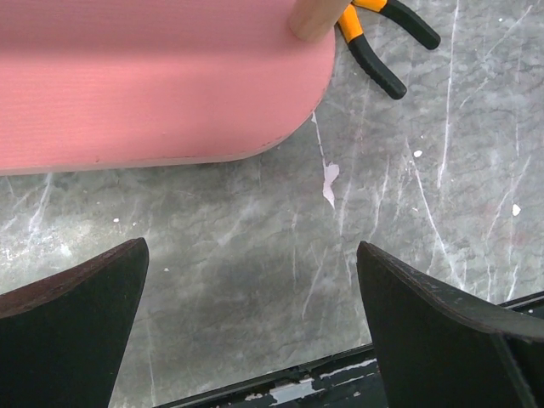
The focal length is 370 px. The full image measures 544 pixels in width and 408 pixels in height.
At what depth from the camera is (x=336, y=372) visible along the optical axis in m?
0.255

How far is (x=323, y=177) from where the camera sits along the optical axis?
0.275m

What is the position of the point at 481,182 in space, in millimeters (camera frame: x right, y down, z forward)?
(179, -18, 315)

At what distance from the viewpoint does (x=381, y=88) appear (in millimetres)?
300

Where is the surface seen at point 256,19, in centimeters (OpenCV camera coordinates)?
(-1.1, -12.4, 24.6)

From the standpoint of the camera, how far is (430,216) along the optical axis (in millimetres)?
296

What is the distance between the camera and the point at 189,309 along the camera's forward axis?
23.5 cm

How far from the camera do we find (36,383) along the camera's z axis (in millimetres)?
77

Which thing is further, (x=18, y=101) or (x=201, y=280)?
(x=201, y=280)

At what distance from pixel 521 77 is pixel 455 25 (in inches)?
3.23

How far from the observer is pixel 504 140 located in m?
0.329

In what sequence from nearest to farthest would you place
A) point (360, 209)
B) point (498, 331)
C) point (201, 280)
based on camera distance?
point (498, 331)
point (201, 280)
point (360, 209)

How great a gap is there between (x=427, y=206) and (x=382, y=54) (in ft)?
0.429

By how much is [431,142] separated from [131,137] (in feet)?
0.770

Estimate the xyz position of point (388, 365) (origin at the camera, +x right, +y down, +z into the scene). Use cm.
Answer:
(3.6, 5.0, 11.3)

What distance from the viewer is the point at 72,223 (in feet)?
0.732

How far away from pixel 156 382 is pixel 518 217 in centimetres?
31.8

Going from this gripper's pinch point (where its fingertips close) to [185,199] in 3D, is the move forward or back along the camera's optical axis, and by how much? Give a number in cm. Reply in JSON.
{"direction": "forward", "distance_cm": 9.5}

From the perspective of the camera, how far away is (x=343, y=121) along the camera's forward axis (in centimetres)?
28.6

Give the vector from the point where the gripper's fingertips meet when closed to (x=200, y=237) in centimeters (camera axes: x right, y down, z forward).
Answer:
(-3.9, 0.4, 9.4)

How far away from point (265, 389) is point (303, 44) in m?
0.235

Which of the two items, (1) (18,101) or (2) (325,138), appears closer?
(1) (18,101)

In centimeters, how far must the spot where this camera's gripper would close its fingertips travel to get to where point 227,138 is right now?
10.1

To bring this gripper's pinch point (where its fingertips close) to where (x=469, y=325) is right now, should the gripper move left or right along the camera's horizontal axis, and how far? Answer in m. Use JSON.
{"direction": "right", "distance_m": 0.047}

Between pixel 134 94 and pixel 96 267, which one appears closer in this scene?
pixel 96 267

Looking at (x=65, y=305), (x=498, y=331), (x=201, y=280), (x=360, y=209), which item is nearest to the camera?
(x=498, y=331)
